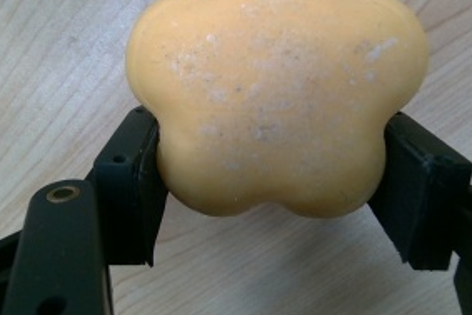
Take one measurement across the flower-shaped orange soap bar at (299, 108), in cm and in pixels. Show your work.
True size ~ 5.8 cm
Edges: (158, 2), (382, 170)
Apparent size = sqrt((382 - 158)**2 + (170 - 2)**2) = 280 px
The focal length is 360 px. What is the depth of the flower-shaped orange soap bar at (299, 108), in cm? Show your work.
Depth = focal length * true size / apparent size = 360 * 5.8 / 280 = 7.5 cm
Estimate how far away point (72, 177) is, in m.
0.134
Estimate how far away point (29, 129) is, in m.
0.131
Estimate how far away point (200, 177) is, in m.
0.073
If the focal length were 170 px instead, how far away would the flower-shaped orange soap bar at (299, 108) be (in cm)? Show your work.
Depth = focal length * true size / apparent size = 170 * 5.8 / 280 = 3.5 cm
